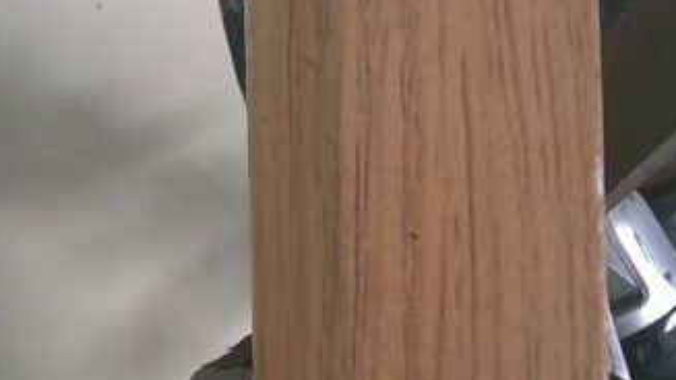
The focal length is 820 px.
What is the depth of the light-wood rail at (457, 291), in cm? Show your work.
Physical size ≈ 3.0 cm
Edges: (254, 297), (602, 288)
Size in the image = sqrt((602 - 254)^2 + (297 - 288)^2) = 348 px
Depth = focal length * physical size / size in the image = 820 * 3.0 / 348 = 7.1 cm
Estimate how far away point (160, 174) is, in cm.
33.0
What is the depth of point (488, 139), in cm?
7.0
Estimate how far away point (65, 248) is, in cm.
27.7
